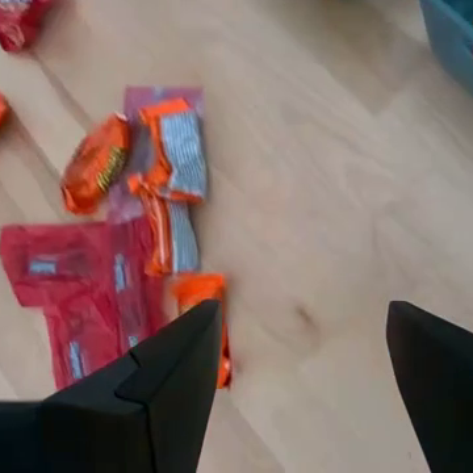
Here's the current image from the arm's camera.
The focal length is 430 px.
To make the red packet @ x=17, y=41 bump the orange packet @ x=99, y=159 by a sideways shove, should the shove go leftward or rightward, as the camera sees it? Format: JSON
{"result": "rightward"}
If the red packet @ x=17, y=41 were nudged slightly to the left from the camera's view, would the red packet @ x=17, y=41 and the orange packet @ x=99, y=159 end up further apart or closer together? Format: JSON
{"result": "further apart"}
